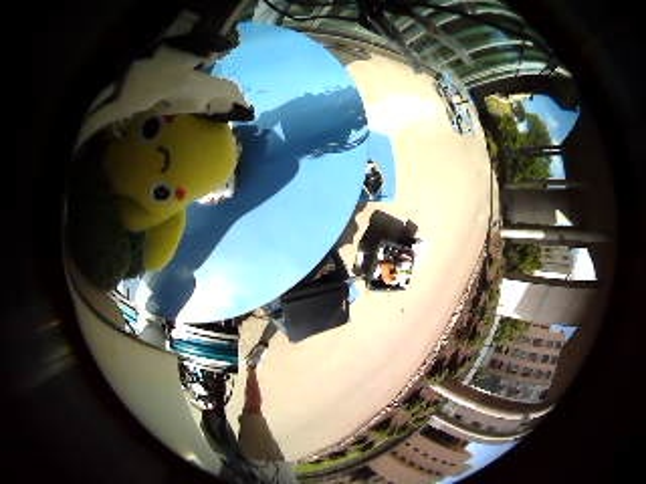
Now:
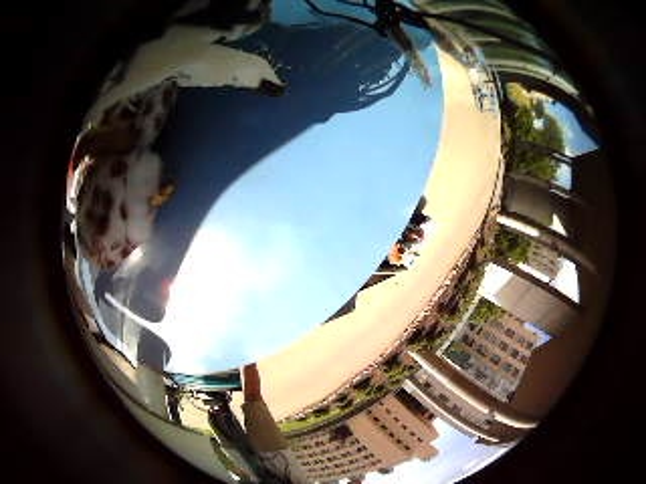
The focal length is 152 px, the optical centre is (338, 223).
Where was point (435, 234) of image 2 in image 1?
[434, 259]
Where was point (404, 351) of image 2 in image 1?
[426, 386]
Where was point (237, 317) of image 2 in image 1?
[249, 257]
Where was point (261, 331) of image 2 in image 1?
[261, 273]
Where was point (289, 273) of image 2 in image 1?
[280, 232]
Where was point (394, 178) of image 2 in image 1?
[334, 189]
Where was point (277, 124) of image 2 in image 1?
[277, 169]
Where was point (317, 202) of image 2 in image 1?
[293, 199]
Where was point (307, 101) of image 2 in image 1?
[288, 160]
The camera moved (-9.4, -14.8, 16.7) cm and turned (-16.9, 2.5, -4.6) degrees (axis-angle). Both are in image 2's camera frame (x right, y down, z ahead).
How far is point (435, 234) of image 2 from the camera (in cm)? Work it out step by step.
In image 1: (434, 259)
Lens distortion: too large to triangulate
Depth by eye ~ 218.9 cm
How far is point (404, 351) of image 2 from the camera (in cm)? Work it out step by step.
In image 1: (426, 386)
Lens distortion: too large to triangulate
Depth by eye ~ 349.8 cm
